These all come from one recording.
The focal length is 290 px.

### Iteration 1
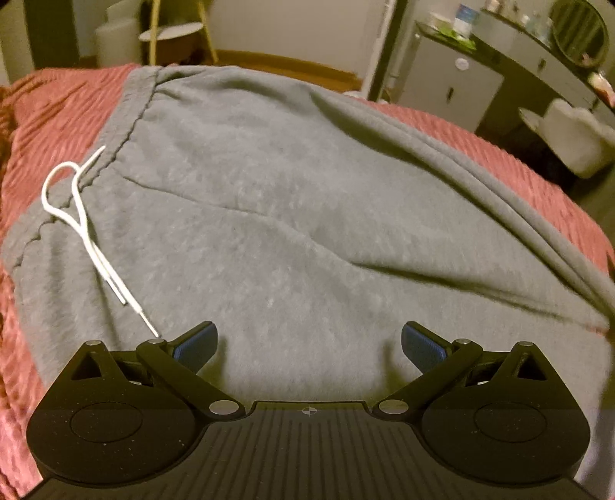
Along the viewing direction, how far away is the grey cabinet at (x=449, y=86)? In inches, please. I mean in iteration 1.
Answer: It's roughly 40.7 inches from the lens.

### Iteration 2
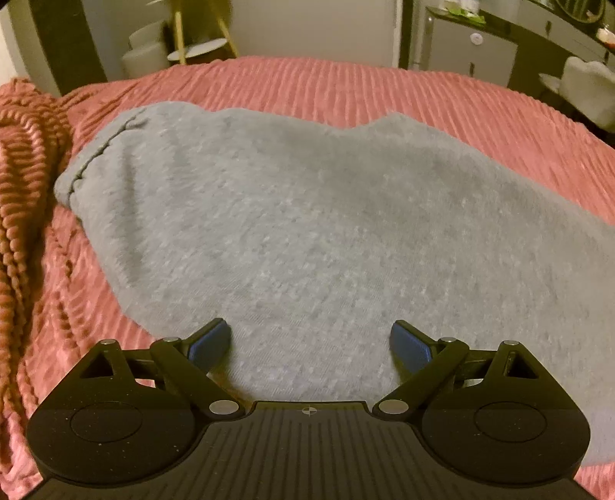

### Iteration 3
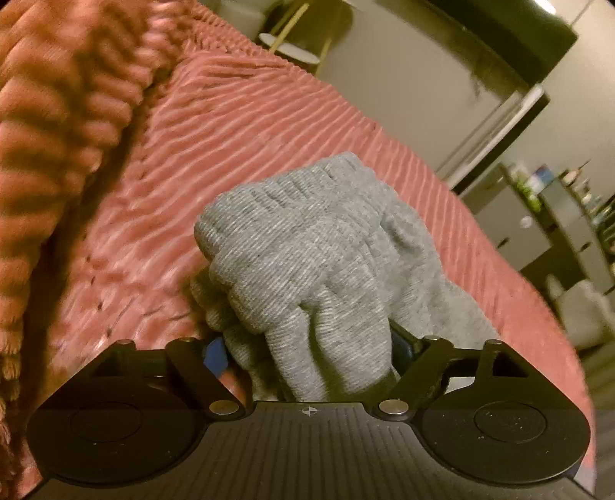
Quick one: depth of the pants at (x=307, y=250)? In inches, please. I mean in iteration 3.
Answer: 4.4 inches, roughly.
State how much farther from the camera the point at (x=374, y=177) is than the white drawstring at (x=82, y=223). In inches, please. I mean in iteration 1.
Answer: My estimate is 3.9 inches.
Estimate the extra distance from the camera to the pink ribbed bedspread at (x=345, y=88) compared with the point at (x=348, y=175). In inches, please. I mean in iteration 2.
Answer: The gap is 4.6 inches.
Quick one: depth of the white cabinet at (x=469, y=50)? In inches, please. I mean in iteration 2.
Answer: The camera is 36.0 inches from the white cabinet at (x=469, y=50).
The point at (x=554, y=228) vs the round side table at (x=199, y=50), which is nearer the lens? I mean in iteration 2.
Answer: The point at (x=554, y=228) is nearer the lens.
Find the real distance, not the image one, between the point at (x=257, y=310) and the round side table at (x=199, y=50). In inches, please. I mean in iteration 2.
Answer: Close to 78.3 inches.
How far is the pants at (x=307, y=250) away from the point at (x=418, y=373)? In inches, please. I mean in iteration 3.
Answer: I'd say 2.4 inches.
